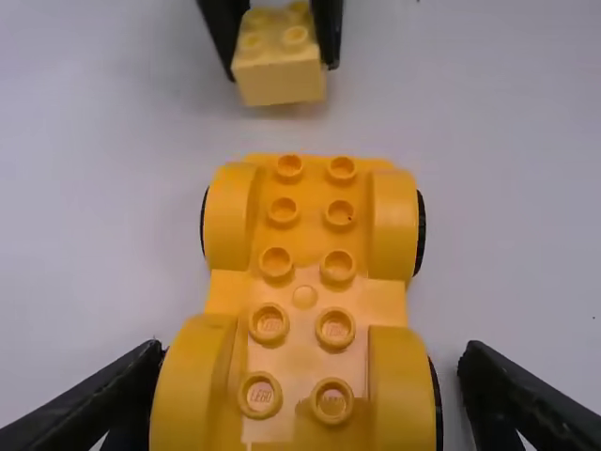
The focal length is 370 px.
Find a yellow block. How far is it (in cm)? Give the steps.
Position in the image: (278, 68)
Edges: (232, 62), (318, 49)
Span in the image = sqrt((318 - 232)**2 + (62 - 49)**2) = 87 px
True span ~ 3.1 cm
Depth = focal length * true span / span in the image = 370 * 3.1 / 87 = 13.2 cm
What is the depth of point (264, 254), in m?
0.095
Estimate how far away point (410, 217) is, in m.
0.091
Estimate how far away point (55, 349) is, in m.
0.108
